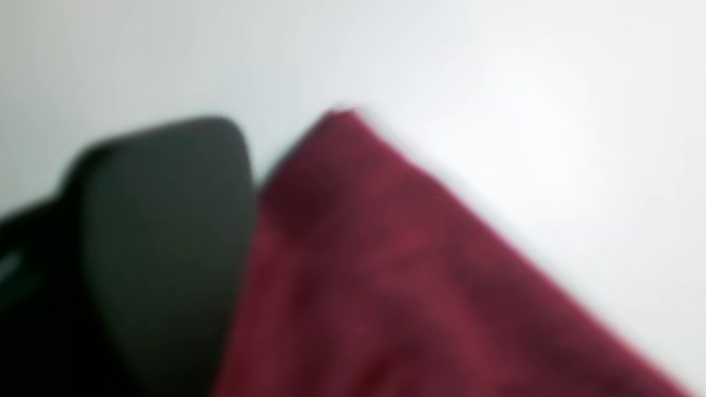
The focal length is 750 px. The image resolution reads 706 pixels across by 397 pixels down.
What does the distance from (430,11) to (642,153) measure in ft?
0.311

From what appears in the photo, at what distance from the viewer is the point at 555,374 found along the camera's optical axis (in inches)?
8.84

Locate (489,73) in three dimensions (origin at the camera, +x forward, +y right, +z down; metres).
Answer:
(0.266, 0.049, -0.045)

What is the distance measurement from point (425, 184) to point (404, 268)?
29 millimetres

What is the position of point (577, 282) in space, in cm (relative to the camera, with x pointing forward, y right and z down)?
(24.1, 7.5, 2.8)

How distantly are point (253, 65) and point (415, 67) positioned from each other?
53 mm

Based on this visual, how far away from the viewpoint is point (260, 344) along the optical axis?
0.210m

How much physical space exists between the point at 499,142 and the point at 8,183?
14.1cm

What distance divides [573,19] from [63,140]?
182 millimetres

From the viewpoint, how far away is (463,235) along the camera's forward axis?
0.234 meters

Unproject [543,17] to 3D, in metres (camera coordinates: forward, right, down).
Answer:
(0.282, 0.073, -0.071)

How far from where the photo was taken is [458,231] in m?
0.234

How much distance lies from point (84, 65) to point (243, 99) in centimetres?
4.2

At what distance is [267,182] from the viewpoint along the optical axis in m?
0.230

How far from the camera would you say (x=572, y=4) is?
289 millimetres

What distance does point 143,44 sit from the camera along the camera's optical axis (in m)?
0.238

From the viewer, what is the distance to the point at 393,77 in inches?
10.02

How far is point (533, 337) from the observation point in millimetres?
227
